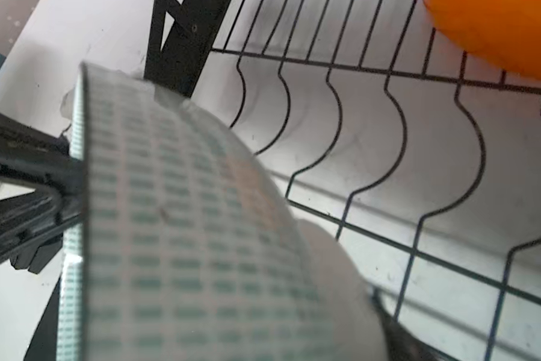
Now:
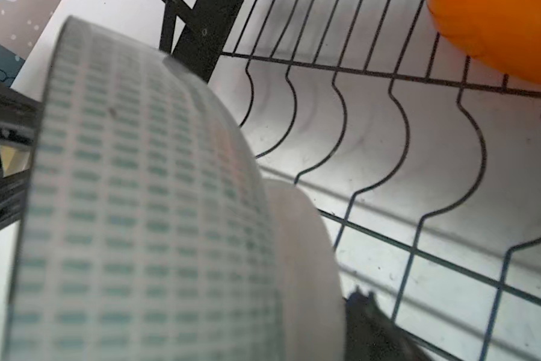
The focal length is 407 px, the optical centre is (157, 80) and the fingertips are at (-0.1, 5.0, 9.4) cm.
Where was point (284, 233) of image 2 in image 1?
[321, 269]
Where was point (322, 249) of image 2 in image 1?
[350, 275]
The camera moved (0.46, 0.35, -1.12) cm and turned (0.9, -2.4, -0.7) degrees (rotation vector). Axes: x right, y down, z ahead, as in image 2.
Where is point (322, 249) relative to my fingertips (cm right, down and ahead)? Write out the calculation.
Match in image 1: (350, 275)
Lens distortion: small
Corrected for the turn = (350, 275) rotated by (-0.9, 2.4, 0.7) degrees = (370, 290)
Shift in x = 370 - 322 = 48 px
Pixels from centre = 370 - 157 = 213 px
Depth = (focal length * move right - pixels from centre * move ahead) / shift = (407 * 0.46 - 213 * (-1.12)) / 48 = (187.22 - (-238.56)) / 48 = 425.78 / 48 = 8.9 cm
Right of the camera ≈ 3.6 cm
Down from the camera ≈ 3.4 cm
From the fingertips = (right, down, depth) - fingertips = (3.6, 3.4, 8.9) - (-0.1, 5.0, 9.4) = (3.7, -1.6, -0.5) cm
Between the fingers? maybe
